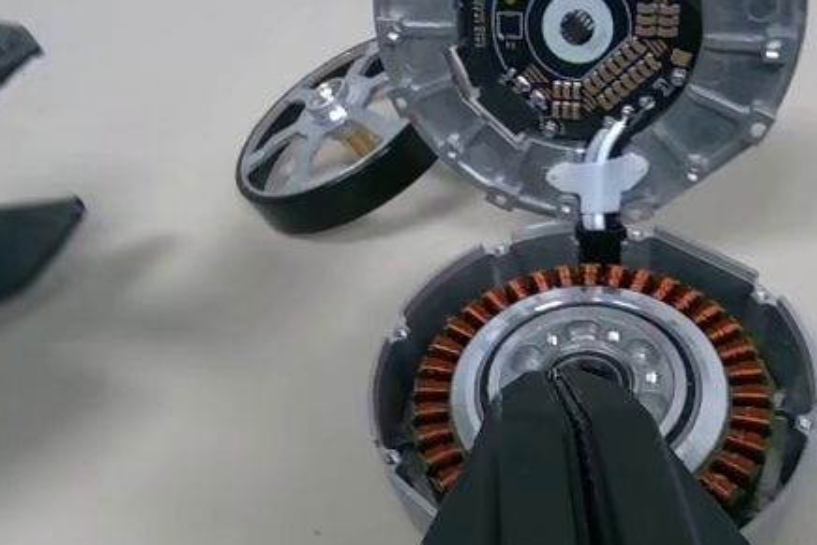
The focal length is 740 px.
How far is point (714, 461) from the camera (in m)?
0.147
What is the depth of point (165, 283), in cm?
24.1
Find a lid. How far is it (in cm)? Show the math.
Location: (557, 2)
Edges: (379, 42), (801, 42)
Span in pixels = 801 - 379 = 422 px
Real span ~ 9.1 cm
Distance from the camera = focal length * real span / span in pixels = 740 * 9.1 / 422 = 16.0 cm
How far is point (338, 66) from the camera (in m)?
0.268
